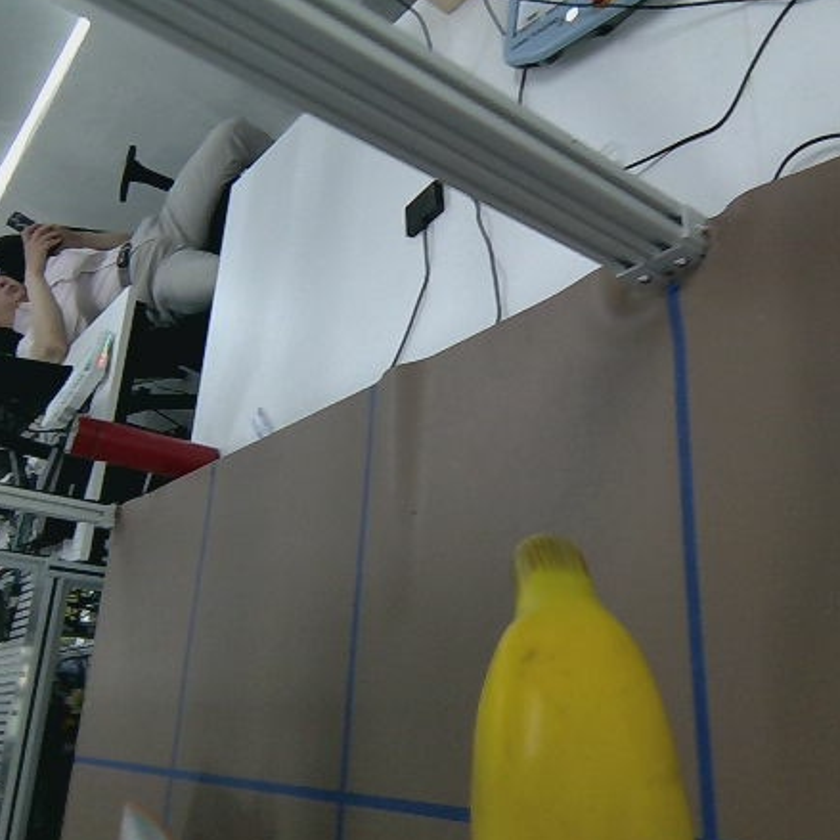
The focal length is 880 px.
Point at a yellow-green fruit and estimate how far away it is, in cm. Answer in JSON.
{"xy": [578, 802], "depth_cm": 13.0}
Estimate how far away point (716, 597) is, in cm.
53.1
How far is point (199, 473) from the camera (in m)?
1.240
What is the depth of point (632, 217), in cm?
56.0
